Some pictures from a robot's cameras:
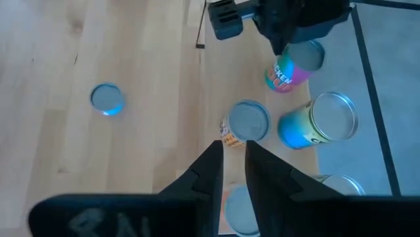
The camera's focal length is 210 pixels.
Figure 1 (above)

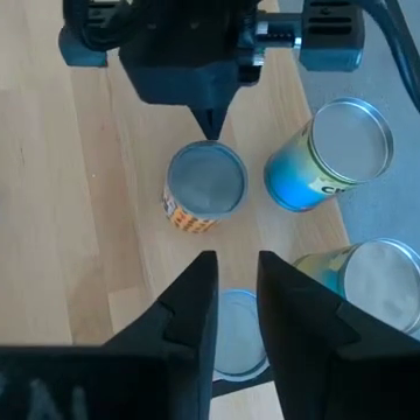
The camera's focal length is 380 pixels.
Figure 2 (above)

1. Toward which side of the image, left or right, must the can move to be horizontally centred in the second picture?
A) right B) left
B)
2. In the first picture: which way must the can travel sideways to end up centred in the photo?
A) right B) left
B)
